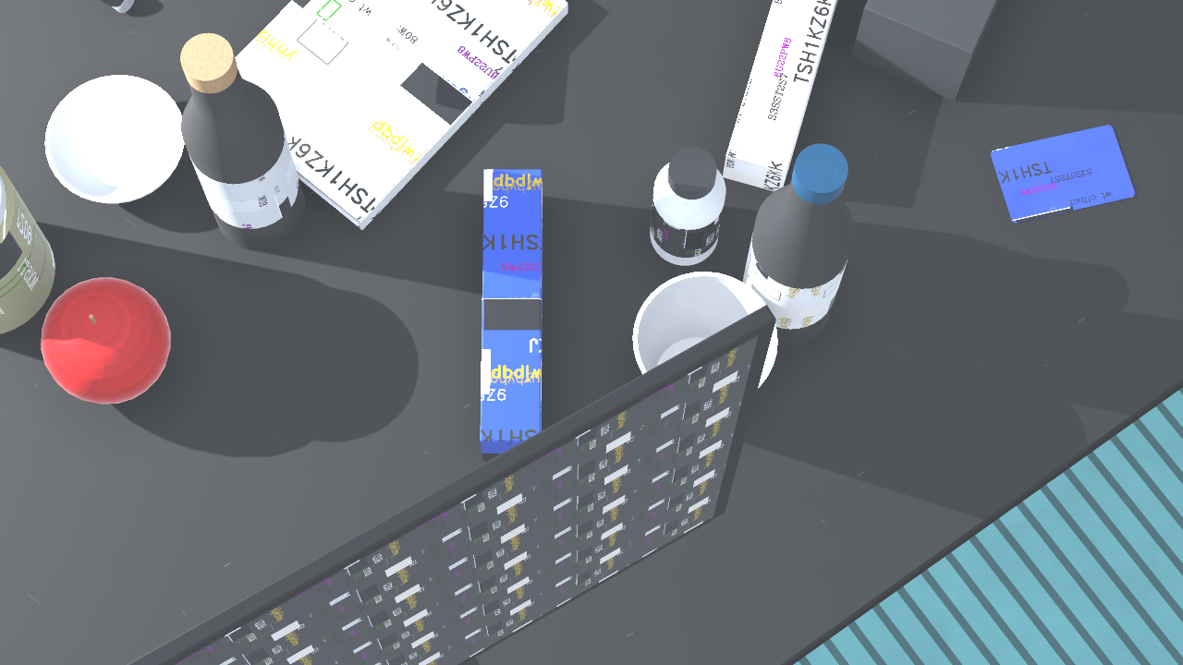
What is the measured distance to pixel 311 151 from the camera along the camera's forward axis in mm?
1484

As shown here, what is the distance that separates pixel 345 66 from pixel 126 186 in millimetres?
167

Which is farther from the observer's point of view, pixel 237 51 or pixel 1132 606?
pixel 1132 606

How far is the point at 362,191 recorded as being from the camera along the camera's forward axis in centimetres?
147.5

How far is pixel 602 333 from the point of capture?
1.460m

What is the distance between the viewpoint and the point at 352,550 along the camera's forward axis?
0.945 m

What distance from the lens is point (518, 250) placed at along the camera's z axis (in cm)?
142.9

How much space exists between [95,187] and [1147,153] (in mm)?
705

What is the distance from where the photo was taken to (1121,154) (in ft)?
4.933

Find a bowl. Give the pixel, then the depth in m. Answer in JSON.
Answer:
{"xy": [115, 139], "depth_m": 1.497}

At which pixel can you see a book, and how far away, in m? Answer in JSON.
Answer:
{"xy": [384, 83], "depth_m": 1.500}

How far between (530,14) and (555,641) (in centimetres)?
42.8

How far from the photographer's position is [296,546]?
4.636 ft

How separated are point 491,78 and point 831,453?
340 mm

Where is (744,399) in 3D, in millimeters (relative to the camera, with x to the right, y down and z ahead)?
(74, 32, 1082)

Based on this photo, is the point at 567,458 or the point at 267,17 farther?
the point at 267,17

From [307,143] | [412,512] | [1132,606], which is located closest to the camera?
[412,512]

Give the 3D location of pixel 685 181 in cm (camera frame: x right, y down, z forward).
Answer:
(5.8, -9.3, 137.7)

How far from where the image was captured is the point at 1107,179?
58.96 inches
